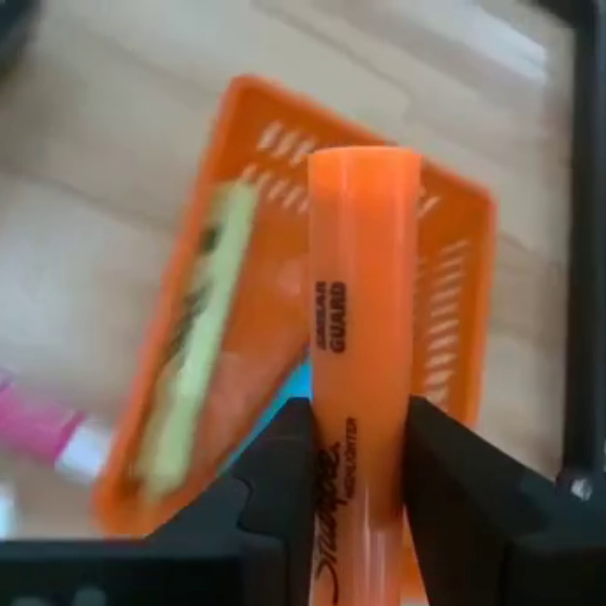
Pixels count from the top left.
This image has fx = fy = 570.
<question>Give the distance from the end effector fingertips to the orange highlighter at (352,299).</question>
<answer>roughly 0.032 m</answer>
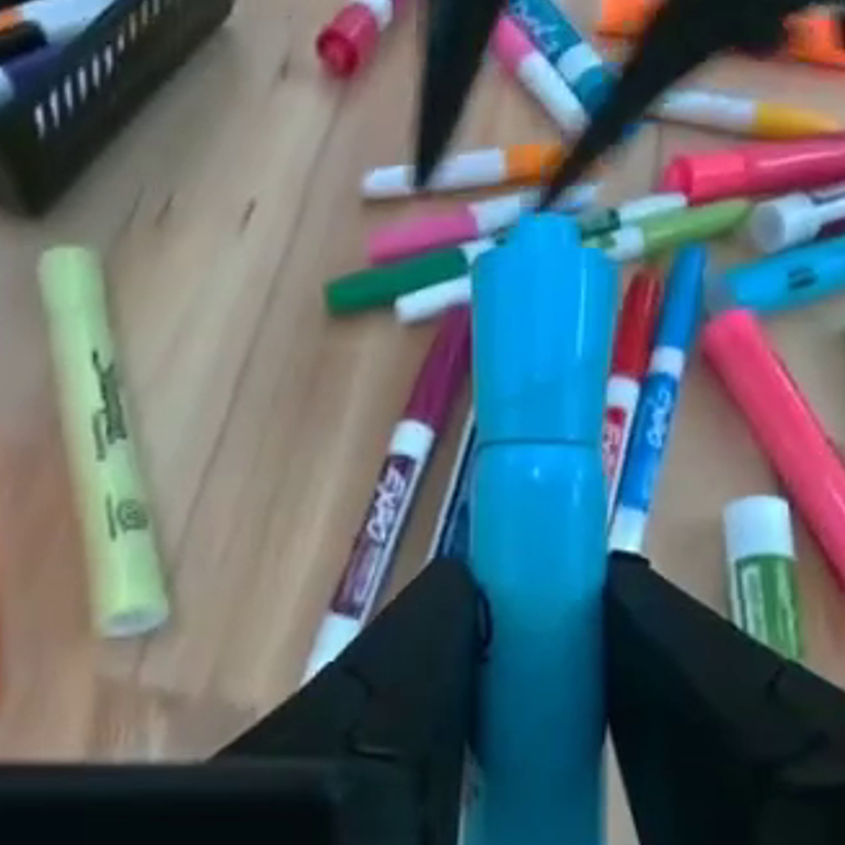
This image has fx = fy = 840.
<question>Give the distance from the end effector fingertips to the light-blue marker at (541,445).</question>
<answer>roughly 0.024 m</answer>
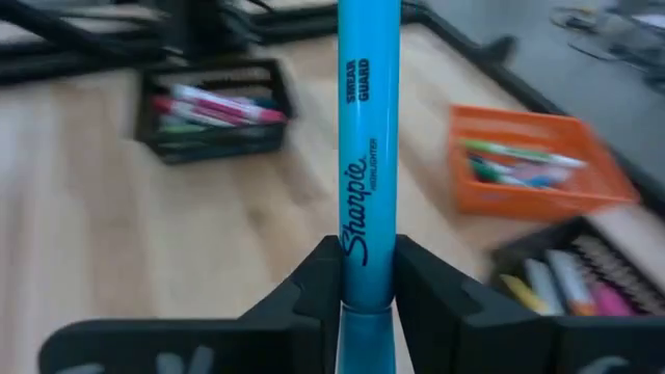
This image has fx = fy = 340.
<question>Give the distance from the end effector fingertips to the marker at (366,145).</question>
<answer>roughly 0.037 m</answer>
